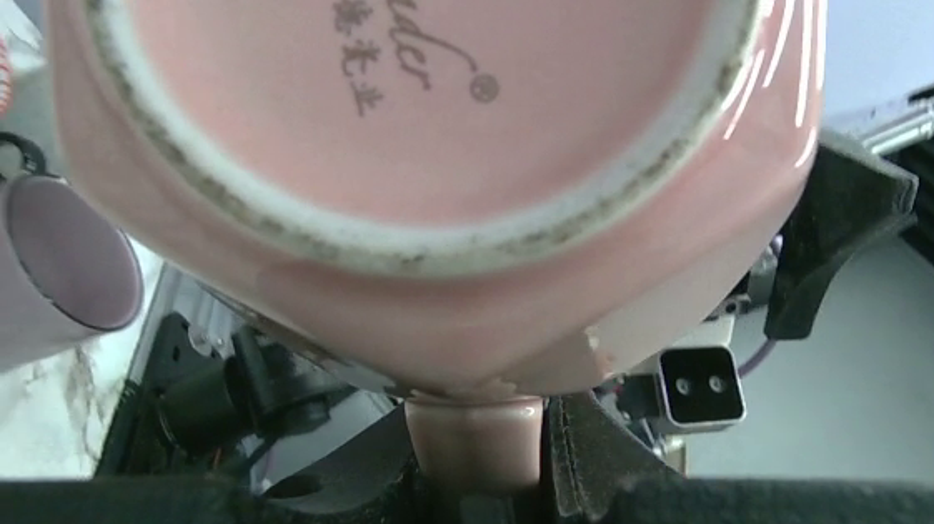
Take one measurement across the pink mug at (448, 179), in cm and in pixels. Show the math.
Physical size: about 7.7 cm
Endpoints: (74, 179), (803, 179)
Size in the image = 803 - 74 = 729 px
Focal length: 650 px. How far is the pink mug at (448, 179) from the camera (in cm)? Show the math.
Distance from the camera = focal length * physical size / size in the image = 650 * 7.7 / 729 = 6.9 cm
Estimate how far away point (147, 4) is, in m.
0.062
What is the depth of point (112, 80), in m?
0.060
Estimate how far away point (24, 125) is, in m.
0.401
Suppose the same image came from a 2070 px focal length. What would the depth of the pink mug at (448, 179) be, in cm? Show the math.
Distance from the camera = focal length * physical size / size in the image = 2070 * 7.7 / 729 = 21.9 cm
